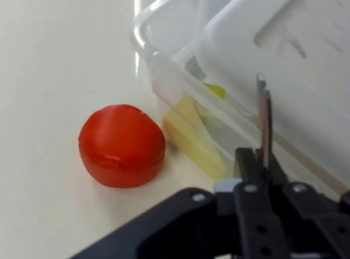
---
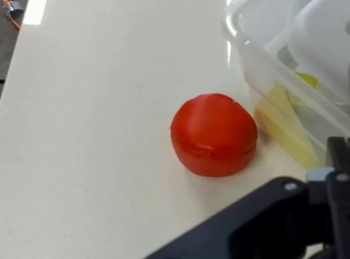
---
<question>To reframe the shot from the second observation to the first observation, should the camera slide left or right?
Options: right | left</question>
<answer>right</answer>
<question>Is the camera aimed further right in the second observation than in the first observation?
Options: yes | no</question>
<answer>no</answer>
